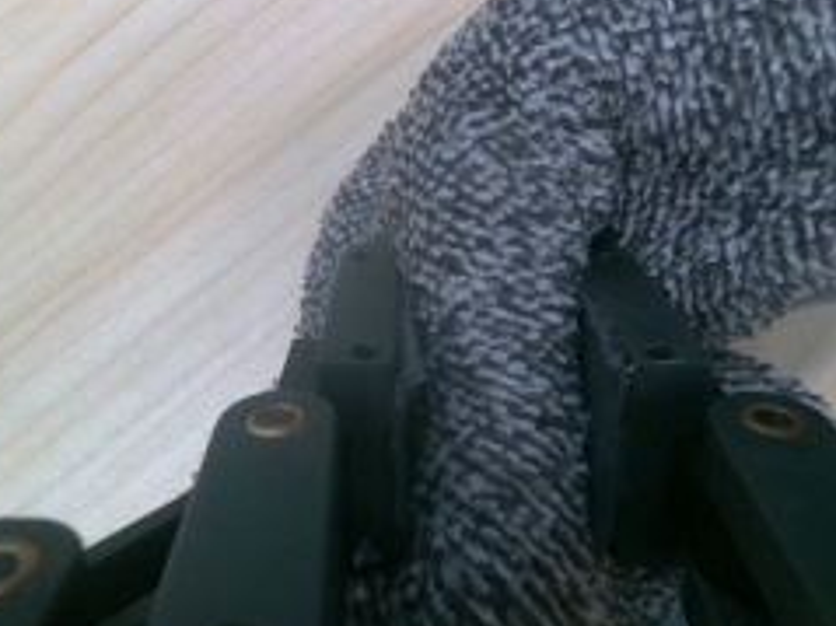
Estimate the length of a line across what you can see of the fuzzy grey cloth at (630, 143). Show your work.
Actual size ≈ 5.0 cm
Edge pixels: (474, 21), (824, 295)
Size in the image = √((824 - 474)² + (295 - 21)²) = 444 px
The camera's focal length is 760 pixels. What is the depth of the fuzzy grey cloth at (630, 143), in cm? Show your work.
Depth = focal length · actual size / size in the image = 760 · 5.0 / 444 = 8.6 cm
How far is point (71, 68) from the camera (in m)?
0.16
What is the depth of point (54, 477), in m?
0.14
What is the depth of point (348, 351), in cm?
7.3
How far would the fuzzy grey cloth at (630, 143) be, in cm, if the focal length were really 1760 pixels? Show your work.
Depth = focal length · actual size / size in the image = 1760 · 5.0 / 444 = 19.8 cm
